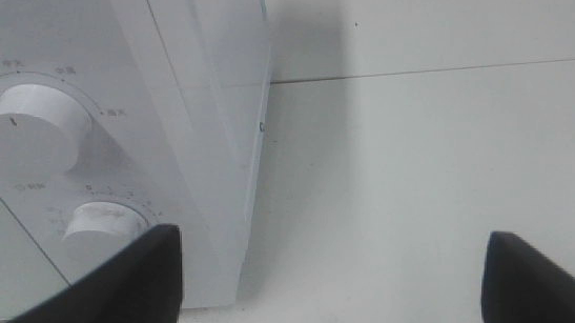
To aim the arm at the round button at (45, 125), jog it 11 cm to the left and 0 cm up.
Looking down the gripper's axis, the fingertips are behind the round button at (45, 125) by 9 cm.
